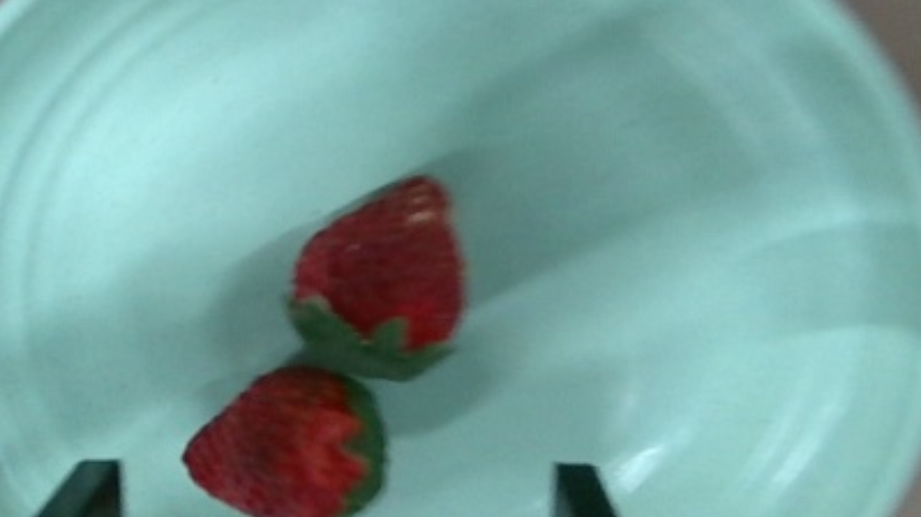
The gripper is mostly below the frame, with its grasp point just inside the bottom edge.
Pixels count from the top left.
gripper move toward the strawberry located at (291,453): Left by 0.009m, up by 0.007m and forward by 0.003m
